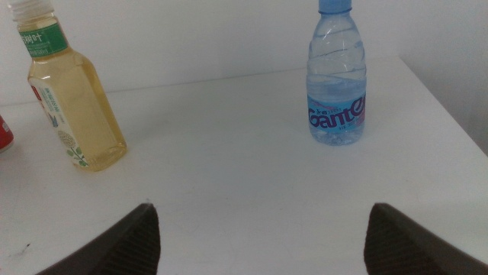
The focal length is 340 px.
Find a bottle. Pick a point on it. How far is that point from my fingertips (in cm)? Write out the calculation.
Where the fingertips would meet: pixel (260, 232), depth ~ 11.9 cm
Bottle: pixel (336, 66), depth ~ 35.8 cm
Forward = object depth - fingertip depth = 35.8 - 11.9 = 23.9 cm
Right of the fingertips ~ 9.4 cm
Down from the fingertips ~ -10.8 cm
Distance = sqrt(forward**2 + right**2 + down**2) = sqrt(23.9**2 + 9.4**2 + (-10.8)**2) = 27.9 cm
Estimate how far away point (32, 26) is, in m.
0.351
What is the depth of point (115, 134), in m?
0.438
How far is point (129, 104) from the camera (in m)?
0.600
